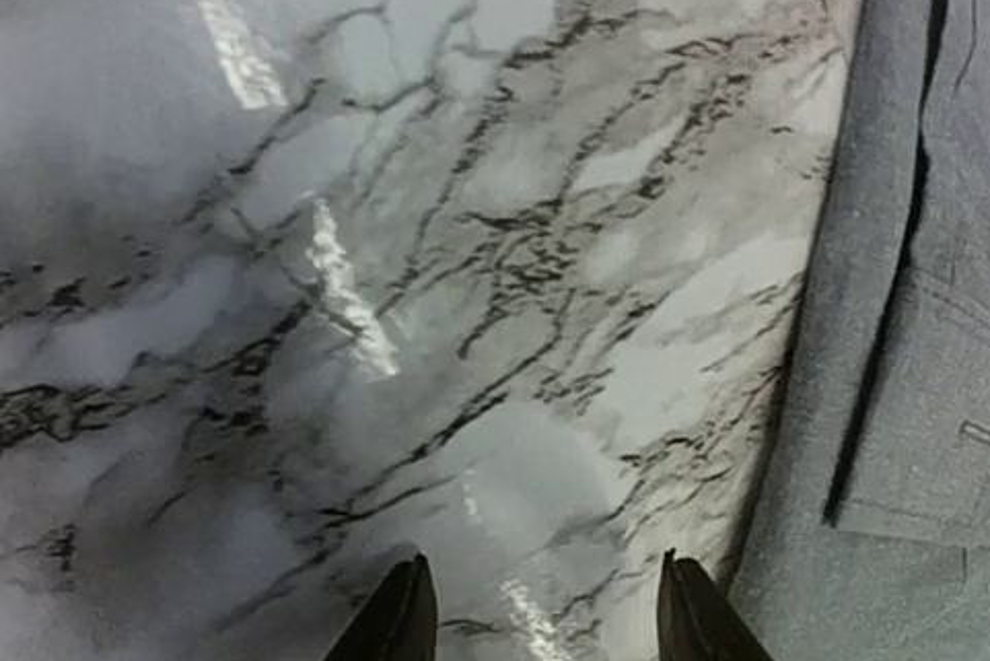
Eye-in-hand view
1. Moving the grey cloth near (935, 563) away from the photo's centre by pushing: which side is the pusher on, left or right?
left
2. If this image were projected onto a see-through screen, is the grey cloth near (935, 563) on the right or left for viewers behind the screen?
left
